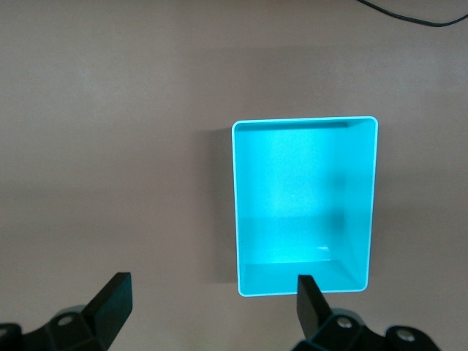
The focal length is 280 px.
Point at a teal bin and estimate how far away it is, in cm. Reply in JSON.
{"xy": [304, 171], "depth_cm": 58.2}
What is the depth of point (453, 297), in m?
0.645
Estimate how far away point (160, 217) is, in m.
0.597
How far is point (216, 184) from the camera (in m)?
0.585
